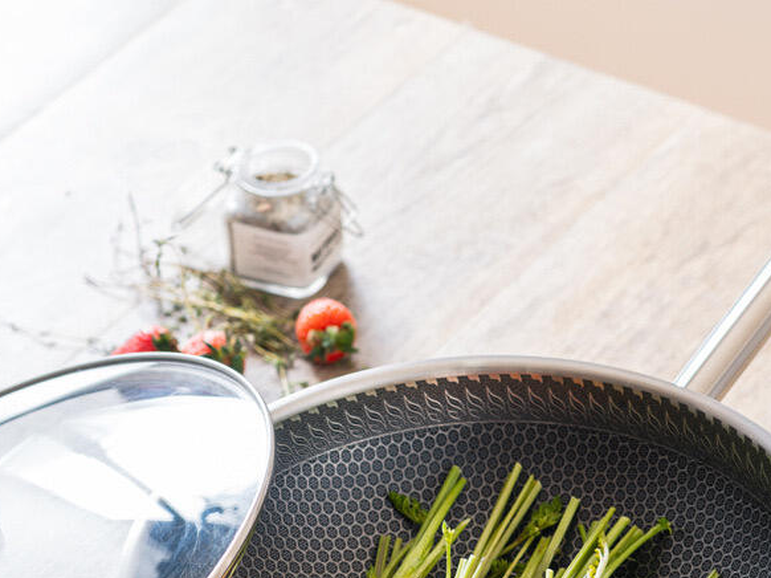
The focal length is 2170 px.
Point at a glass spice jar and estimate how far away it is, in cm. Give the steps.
Position in the image: (284, 219)
Endpoints: (270, 143), (298, 297)
Apparent span = √((298 − 270)² + (297 − 143)²) = 157 px
Actual span ≈ 8.4 cm
Depth = focal length × actual span ÷ apparent span = 2170 × 8.4 ÷ 157 = 116.1 cm
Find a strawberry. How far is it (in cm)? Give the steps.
Position in the image: (326, 330)
Endpoints: (319, 298), (331, 363)
Apparent span = √((331 − 319)² + (363 − 298)²) = 66 px
Actual span ≈ 3.4 cm
Depth = focal length × actual span ÷ apparent span = 2170 × 3.4 ÷ 66 = 111.8 cm
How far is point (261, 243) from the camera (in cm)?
116.3
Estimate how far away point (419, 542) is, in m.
0.953
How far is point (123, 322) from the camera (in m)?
1.169
